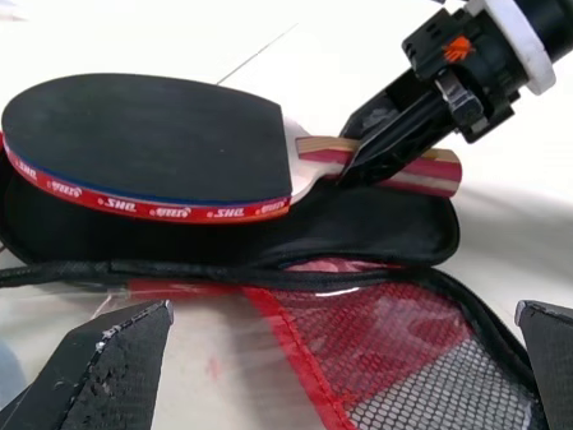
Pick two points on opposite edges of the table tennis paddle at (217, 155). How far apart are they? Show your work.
Actual size ≈ 16.2 cm
Edges: (2, 129), (339, 171)
Size in the image = √((339 - 2)² + (171 - 129)²) = 340 px
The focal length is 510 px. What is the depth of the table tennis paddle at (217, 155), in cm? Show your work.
Depth = focal length · actual size / size in the image = 510 · 16.2 / 340 = 24.3 cm
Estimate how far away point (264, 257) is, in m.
0.256
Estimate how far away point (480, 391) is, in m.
0.224
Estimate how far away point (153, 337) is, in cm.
9.1
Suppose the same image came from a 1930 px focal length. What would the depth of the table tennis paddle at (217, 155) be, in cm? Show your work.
Depth = focal length · actual size / size in the image = 1930 · 16.2 / 340 = 92.0 cm
